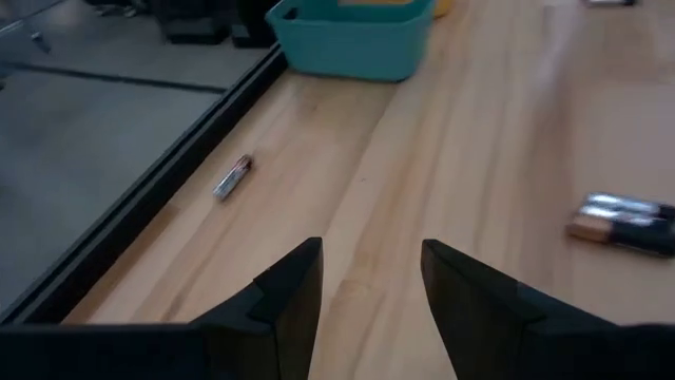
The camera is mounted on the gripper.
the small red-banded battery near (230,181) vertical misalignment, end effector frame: Down: 24 mm.
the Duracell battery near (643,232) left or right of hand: Right.
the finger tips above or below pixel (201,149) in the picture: Below.
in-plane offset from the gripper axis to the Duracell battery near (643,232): Right: 153 mm, down: 26 mm.
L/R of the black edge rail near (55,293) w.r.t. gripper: Left.
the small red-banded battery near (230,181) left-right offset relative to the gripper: Left: 94 mm.
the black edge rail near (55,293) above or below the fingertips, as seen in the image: Below.
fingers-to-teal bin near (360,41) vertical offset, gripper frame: Up: 79 mm.
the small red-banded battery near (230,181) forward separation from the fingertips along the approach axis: 150 mm.
